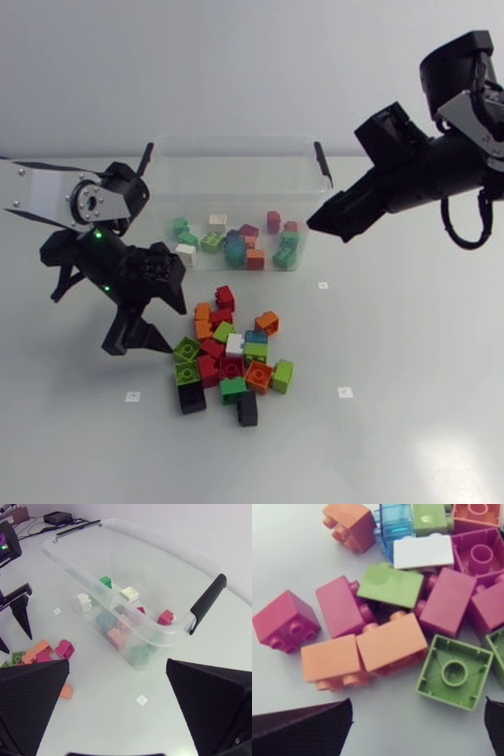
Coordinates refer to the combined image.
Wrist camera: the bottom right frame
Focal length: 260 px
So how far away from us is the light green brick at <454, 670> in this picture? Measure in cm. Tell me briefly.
In camera coordinates, the light green brick at <454, 670> has a depth of 12.4 cm.
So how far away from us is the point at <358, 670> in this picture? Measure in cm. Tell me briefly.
In camera coordinates, the point at <358, 670> has a depth of 12.4 cm.
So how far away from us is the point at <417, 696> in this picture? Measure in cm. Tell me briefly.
In camera coordinates, the point at <417, 696> has a depth of 14.3 cm.
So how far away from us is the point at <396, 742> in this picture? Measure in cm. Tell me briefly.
In camera coordinates, the point at <396, 742> has a depth of 13.9 cm.
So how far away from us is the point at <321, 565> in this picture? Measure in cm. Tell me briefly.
In camera coordinates, the point at <321, 565> has a depth of 18.4 cm.
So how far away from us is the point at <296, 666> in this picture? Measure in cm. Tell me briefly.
In camera coordinates, the point at <296, 666> has a depth of 16.7 cm.
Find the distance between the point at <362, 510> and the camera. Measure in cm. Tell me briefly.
The z-distance from the camera to the point at <362, 510> is 15.0 cm.
